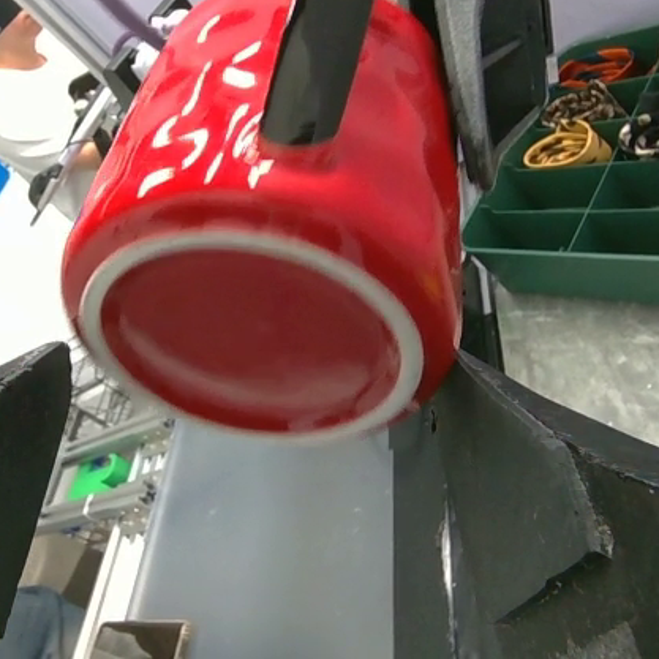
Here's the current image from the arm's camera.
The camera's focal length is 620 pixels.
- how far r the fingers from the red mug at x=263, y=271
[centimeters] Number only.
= 4.5
